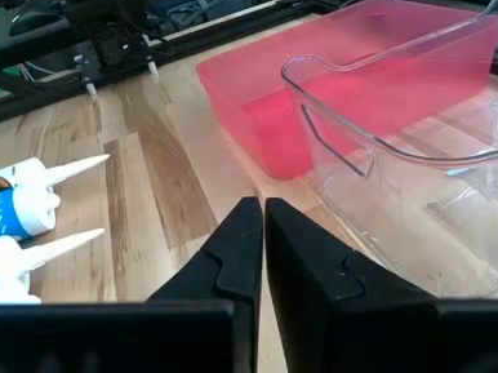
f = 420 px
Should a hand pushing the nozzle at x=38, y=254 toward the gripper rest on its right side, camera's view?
no

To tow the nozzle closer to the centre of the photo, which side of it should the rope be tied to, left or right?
right

